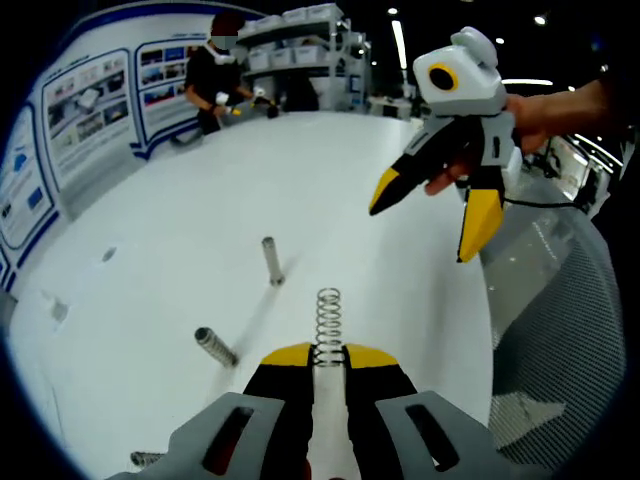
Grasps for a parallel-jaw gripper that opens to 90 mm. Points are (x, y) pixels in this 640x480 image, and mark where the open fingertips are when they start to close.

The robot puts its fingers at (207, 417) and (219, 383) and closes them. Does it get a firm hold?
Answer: No

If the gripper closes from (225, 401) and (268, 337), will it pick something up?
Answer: No

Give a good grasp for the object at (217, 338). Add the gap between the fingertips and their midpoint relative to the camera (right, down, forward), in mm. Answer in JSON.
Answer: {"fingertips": [[204, 365], [232, 333]], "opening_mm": 37, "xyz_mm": [-82, 82, 138]}

